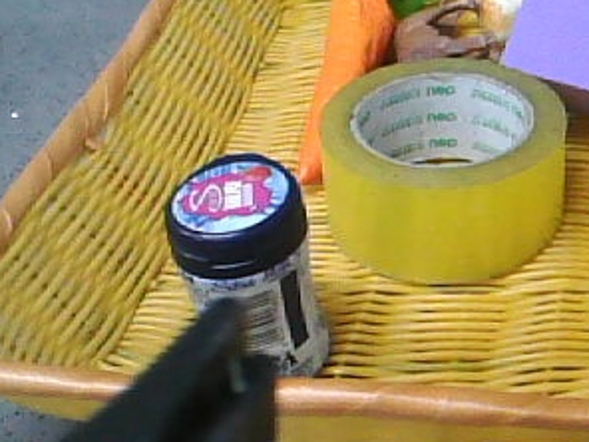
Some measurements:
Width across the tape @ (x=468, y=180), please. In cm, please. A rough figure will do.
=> 10 centimeters.
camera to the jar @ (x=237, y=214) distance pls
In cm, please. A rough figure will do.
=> 33 centimeters.
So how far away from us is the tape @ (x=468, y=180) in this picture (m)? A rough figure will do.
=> 0.39 meters.
